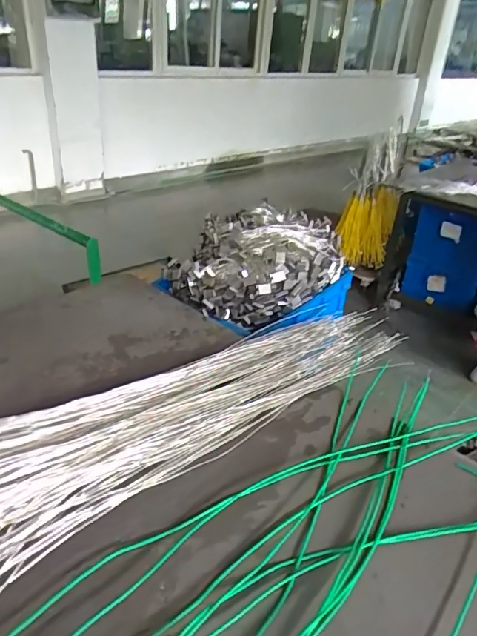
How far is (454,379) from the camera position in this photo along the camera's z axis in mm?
2382

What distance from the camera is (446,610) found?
2.046 ft

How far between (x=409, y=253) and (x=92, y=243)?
1965 mm

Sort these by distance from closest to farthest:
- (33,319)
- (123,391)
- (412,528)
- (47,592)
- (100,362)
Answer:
(47,592), (412,528), (123,391), (100,362), (33,319)

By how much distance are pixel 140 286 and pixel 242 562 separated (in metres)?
0.89

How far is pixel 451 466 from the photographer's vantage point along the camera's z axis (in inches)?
32.95

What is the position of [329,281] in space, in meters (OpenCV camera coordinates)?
(0.282, -0.113, 1.489)

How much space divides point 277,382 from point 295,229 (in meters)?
0.66

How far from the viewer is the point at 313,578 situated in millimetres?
652

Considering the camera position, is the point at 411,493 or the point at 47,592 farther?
the point at 411,493

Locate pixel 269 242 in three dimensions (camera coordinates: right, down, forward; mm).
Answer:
(90, -217, 1381)

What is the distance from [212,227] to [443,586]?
45.29 inches

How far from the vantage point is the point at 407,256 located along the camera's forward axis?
2.77 m

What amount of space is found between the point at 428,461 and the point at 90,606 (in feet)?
1.90

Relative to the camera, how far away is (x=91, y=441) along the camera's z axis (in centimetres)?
73.3

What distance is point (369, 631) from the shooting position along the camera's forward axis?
1.961ft

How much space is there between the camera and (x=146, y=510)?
27.62 inches

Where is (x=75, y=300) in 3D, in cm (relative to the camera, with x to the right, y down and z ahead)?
(-44.1, -4.7, 130.3)

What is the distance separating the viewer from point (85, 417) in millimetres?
831

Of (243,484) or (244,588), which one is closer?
(244,588)

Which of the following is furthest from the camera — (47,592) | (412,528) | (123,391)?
(123,391)

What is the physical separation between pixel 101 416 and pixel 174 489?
0.20 metres

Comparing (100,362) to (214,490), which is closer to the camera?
(214,490)
